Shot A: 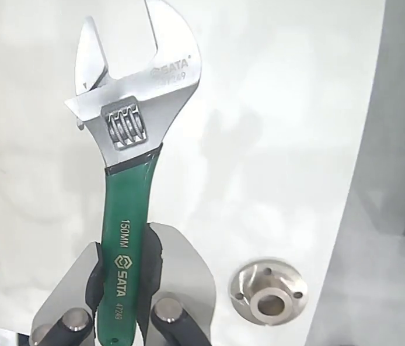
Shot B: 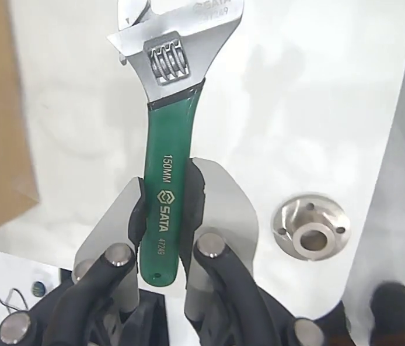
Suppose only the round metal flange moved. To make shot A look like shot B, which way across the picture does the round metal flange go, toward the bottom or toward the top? Toward the top
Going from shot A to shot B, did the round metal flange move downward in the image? No
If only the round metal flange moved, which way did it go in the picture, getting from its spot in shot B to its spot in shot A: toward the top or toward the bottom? Toward the bottom
